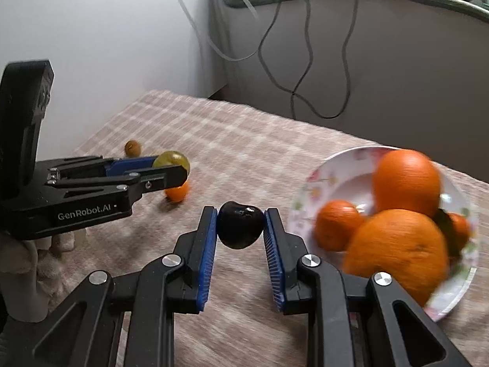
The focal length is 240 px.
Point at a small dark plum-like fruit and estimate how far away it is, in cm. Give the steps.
Position in the image: (240, 226)
Edges: (234, 249), (244, 204)
Span in the image = √((244 − 234)² + (249 − 204)²) = 46 px
Physical span ≈ 2.3 cm
Distance from the camera = focal length × physical span / span in the image = 240 × 2.3 / 46 = 12.0 cm
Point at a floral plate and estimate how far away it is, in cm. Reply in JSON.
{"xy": [306, 188], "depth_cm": 20.1}
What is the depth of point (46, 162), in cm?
17.0
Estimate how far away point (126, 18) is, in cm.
41.0
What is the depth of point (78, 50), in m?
0.35
